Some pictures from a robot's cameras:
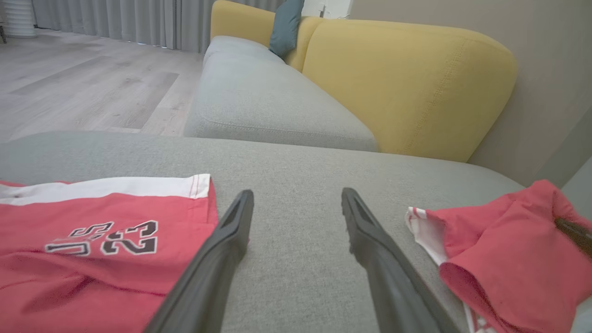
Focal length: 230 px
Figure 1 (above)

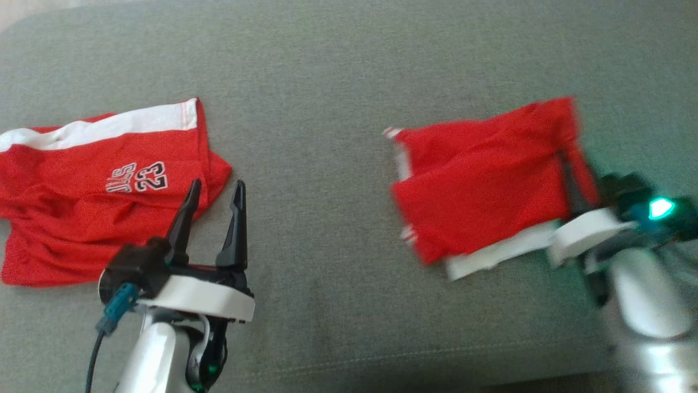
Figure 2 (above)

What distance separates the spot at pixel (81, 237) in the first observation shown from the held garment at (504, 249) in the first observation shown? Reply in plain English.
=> approx 0.36 m
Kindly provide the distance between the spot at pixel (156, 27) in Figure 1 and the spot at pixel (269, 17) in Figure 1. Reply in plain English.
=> The distance is about 1.62 m.
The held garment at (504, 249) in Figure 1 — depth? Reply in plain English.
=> I'd estimate 0.21 m.
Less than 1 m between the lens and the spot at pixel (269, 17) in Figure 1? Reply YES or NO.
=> NO
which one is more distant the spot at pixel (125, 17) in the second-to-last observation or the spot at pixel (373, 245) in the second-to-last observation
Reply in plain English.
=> Probably the spot at pixel (125, 17) in the second-to-last observation.
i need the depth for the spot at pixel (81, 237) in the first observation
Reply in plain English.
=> The depth is 0.15 m.
